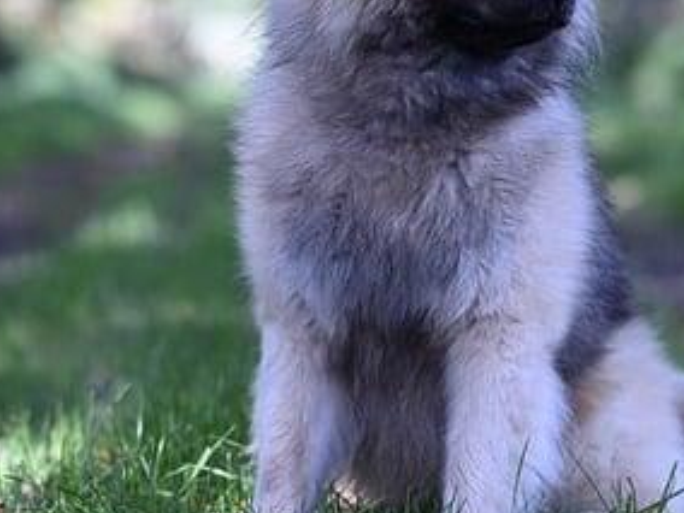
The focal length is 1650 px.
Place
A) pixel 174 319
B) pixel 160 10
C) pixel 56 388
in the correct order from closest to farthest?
pixel 56 388 < pixel 174 319 < pixel 160 10

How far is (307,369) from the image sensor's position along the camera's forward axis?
4.34 meters

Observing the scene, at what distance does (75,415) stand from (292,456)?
1269 mm

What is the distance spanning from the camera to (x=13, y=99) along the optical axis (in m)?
24.1

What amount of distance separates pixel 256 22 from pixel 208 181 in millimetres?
11176

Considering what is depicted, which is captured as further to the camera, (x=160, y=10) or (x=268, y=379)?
(x=160, y=10)

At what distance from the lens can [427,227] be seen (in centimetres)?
418

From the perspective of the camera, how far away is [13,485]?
183 inches

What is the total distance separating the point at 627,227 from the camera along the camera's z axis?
12874 millimetres

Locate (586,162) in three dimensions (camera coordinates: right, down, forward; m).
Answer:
(0.67, -0.26, 4.51)

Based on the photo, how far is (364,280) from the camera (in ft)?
13.8

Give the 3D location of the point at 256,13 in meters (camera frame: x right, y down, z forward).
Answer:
(-0.25, -0.70, 4.72)

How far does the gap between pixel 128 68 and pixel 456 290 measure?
35.8 meters

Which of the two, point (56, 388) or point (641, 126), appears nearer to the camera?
point (56, 388)

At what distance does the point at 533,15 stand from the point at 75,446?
1.89 meters

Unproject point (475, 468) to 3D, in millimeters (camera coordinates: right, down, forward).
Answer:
(331, 524, 4091)

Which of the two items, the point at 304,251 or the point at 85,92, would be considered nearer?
the point at 304,251

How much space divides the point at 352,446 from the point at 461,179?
2.67 ft

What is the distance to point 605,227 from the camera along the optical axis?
15.3 ft

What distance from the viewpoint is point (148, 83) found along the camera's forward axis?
37752 mm

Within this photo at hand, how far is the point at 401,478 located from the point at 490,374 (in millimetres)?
510

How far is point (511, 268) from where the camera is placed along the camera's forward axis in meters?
4.15

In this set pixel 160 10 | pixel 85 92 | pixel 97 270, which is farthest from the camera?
pixel 160 10
